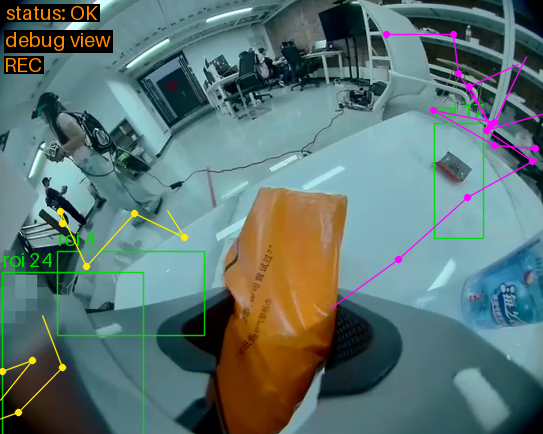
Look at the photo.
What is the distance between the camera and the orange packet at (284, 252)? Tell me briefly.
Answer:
Roughly 0.07 meters from the viewpoint.
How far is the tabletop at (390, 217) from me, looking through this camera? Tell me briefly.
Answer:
Around 0.15 meters.
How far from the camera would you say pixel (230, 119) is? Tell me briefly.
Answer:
About 2.44 meters from the camera.
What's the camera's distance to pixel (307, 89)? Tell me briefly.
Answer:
Approximately 2.45 meters.
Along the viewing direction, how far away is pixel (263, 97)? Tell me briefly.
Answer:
It's about 2.91 meters away.
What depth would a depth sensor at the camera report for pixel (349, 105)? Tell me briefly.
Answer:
Pixel (349, 105) sits about 1.31 meters away.
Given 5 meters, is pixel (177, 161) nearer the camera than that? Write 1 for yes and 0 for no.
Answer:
1
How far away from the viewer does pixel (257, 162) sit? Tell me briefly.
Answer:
Maybe 1.14 meters.
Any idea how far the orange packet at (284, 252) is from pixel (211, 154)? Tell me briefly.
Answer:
The distance is about 1.89 meters.
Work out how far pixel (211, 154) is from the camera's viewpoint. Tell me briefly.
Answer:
1.62 meters.
